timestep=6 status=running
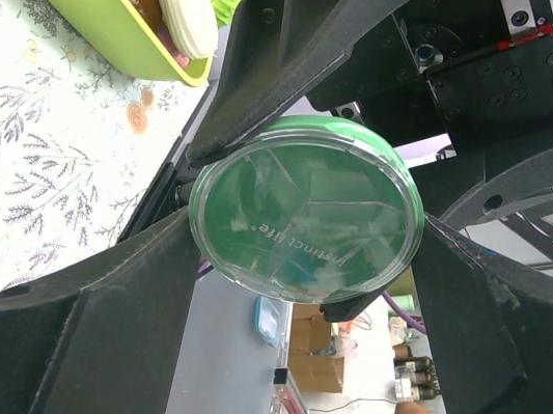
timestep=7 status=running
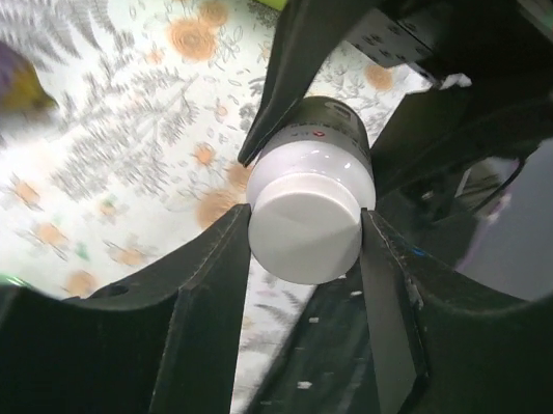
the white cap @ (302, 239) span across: 0.037 meters.
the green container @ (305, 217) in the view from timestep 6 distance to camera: 0.123 meters.
